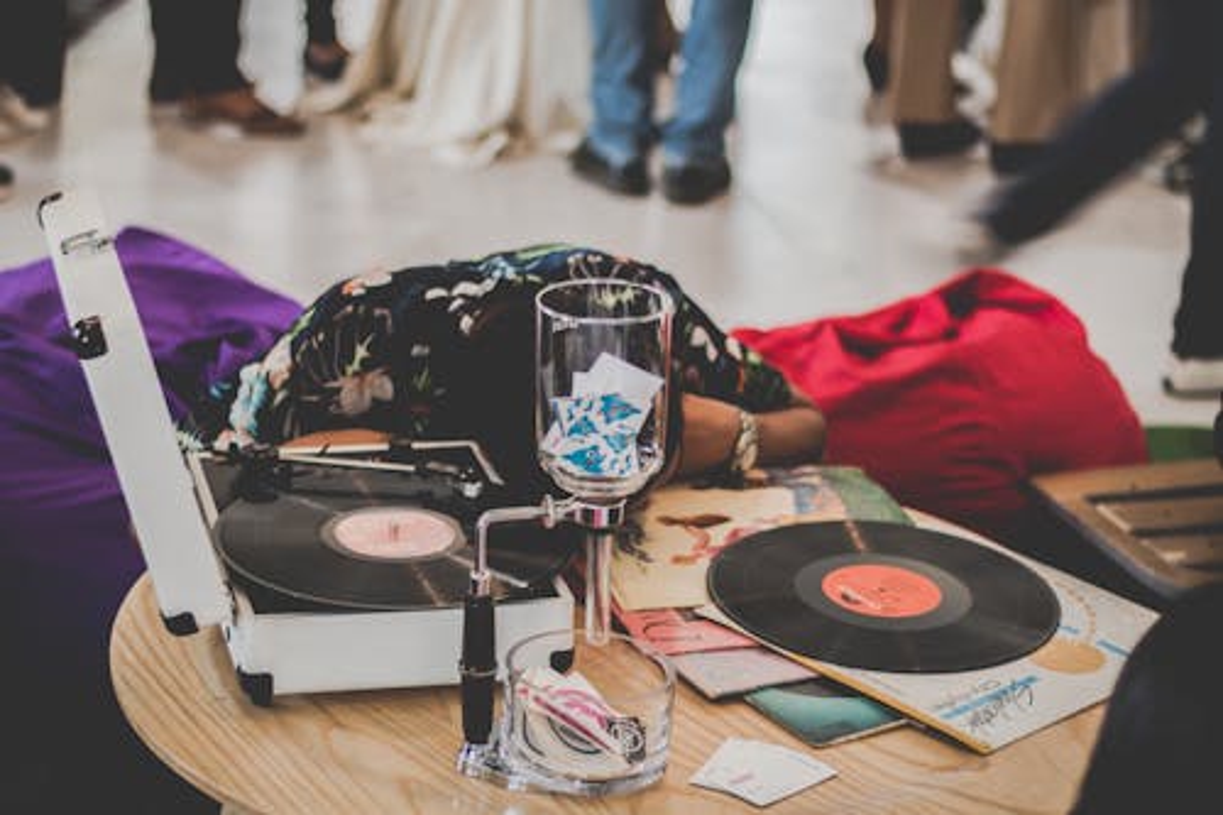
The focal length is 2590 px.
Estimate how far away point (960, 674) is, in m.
2.166
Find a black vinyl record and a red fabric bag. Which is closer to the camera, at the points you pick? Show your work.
Black vinyl record: pixel (377, 542), depth ≈ 220.1 cm
Red fabric bag: pixel (960, 397), depth ≈ 339.0 cm
Comparison: 220.1 < 339.0
Answer: black vinyl record
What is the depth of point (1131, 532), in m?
3.223
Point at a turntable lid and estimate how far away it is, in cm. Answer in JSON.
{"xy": [133, 412], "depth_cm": 192.8}
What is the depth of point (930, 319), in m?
3.553
